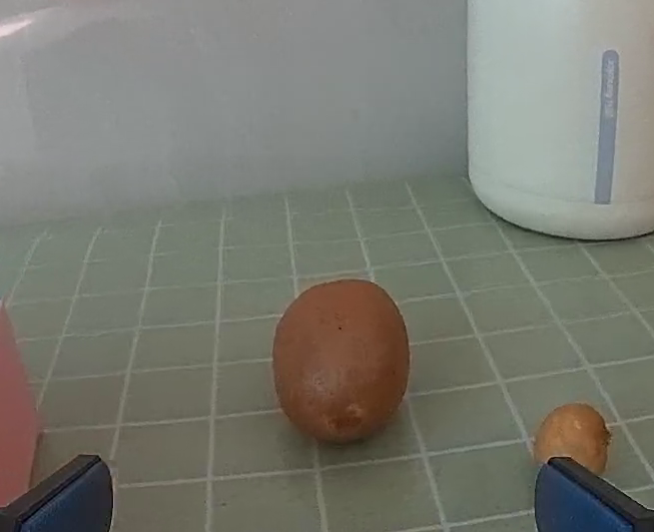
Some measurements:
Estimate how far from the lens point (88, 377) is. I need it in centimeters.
29.3 centimeters
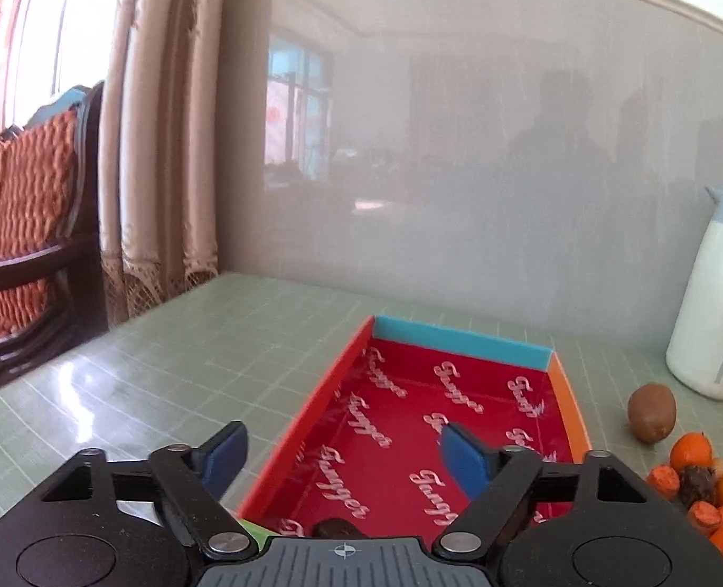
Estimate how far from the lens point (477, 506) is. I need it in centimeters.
6.9 centimeters
